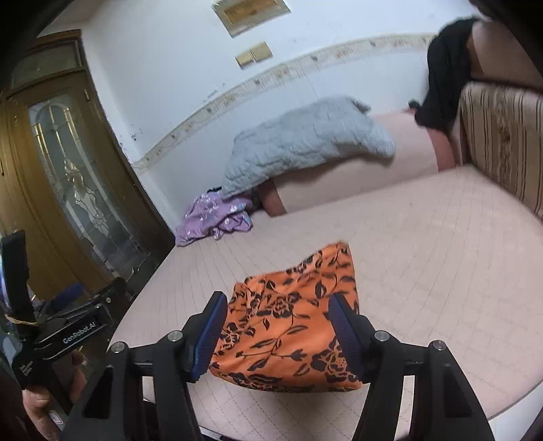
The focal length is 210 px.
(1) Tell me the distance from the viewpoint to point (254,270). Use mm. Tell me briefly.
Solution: From the viewpoint of this photo, point (254,270) is 555 mm away.
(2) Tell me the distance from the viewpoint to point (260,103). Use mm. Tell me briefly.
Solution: The z-distance from the camera to point (260,103) is 853 mm.
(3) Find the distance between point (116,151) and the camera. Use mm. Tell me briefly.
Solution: From the viewpoint of this photo, point (116,151) is 1008 mm away.
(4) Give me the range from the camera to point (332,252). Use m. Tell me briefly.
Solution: In this image, the depth of point (332,252) is roughly 0.40 m.
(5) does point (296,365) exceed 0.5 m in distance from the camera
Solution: no
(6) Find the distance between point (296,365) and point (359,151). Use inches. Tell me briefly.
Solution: The estimated distance from point (359,151) to point (296,365) is 25 in.
